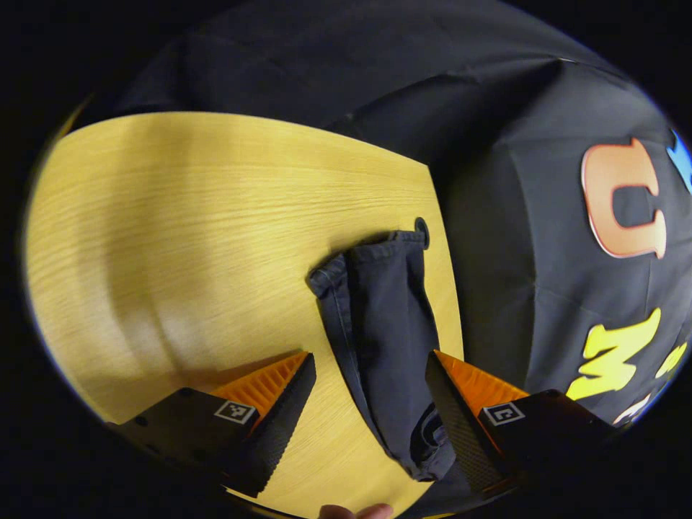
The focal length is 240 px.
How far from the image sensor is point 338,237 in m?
0.180

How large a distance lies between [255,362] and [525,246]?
1.471 feet

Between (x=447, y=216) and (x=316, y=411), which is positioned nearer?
(x=316, y=411)

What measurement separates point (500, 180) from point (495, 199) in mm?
43

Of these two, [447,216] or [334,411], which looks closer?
[334,411]

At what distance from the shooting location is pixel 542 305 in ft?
1.063

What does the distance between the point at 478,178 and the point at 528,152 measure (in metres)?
0.124

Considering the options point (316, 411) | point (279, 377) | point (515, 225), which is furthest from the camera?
point (515, 225)

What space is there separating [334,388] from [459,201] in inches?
16.19

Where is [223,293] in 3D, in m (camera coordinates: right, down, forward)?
(-0.064, 0.019, 0.106)

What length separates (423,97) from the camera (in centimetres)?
35.5

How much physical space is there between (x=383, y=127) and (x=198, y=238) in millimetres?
497

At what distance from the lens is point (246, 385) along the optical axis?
8.8 centimetres

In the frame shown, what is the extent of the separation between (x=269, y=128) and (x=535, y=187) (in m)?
0.424

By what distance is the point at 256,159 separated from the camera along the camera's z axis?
129 mm

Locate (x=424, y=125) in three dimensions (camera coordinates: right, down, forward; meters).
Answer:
(0.153, -0.325, 0.391)

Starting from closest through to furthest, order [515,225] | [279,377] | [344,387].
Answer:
[279,377]
[344,387]
[515,225]

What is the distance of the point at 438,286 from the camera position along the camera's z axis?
0.349 meters

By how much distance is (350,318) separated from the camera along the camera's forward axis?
0.164m

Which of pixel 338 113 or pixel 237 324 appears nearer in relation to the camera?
pixel 237 324

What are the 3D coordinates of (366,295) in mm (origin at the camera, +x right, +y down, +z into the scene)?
(14, 29, 163)

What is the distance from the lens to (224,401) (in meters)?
0.066

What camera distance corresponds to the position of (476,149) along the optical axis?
13.45 inches
